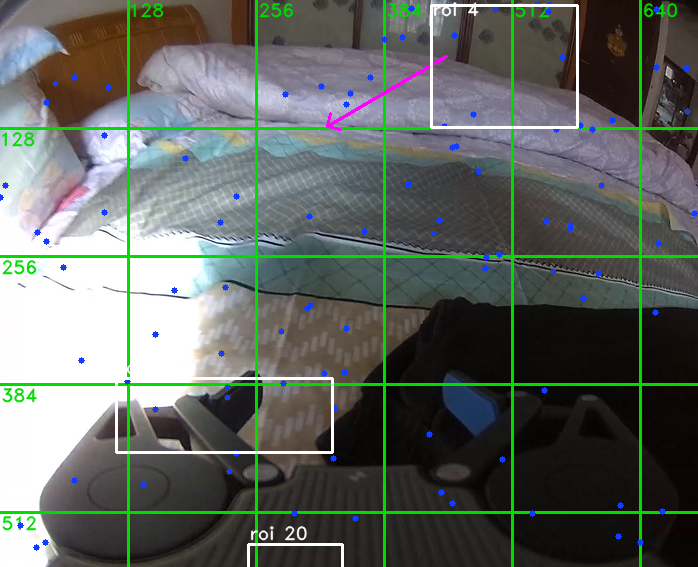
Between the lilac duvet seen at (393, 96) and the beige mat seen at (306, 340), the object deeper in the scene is the lilac duvet.
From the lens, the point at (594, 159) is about 65.0 cm away.
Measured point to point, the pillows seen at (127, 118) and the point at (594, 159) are 115.8 cm apart.
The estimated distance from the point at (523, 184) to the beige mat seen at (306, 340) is 46.3 cm.
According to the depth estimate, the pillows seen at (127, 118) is 49.1 cm from the camera.
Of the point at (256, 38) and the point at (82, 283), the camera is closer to the point at (82, 283).
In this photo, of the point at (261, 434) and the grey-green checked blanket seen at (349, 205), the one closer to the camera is the point at (261, 434).
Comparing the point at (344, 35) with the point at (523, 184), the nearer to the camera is the point at (523, 184).
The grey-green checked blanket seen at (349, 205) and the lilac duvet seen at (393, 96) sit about 46.8 cm from each other.
